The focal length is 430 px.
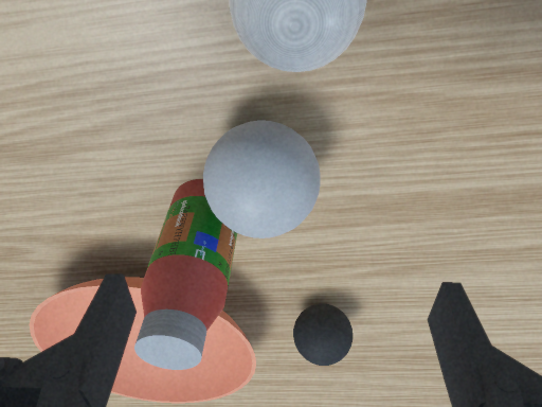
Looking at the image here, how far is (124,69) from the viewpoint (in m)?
0.209

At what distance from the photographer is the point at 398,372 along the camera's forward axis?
38.6 cm

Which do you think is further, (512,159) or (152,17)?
(512,159)

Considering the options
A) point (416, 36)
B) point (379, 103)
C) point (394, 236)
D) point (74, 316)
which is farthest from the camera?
point (74, 316)

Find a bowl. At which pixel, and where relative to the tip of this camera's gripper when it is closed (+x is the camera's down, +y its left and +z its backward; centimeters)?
[144, 378], offset (12.6, 11.4, -25.5)

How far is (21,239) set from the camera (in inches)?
11.79

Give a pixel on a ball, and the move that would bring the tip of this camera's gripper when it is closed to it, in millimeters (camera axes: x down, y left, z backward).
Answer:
(262,179), offset (-38, 7, -57)

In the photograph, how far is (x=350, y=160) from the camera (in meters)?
0.235

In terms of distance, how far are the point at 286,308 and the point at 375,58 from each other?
20.3 cm

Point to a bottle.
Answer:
[184,281]

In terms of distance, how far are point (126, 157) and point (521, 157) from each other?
21.3 cm

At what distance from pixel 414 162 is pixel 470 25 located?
0.239ft

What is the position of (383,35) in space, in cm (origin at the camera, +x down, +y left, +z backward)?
(-7.3, -4.9, -18.9)

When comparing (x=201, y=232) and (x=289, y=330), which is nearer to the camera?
(x=201, y=232)

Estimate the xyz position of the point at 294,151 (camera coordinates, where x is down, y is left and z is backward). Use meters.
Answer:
(-0.023, -0.010, -0.191)

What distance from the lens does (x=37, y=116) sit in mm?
231

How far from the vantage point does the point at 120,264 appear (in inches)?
12.23

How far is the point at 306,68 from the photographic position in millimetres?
159

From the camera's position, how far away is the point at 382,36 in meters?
0.190

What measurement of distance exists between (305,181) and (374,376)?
0.900 ft
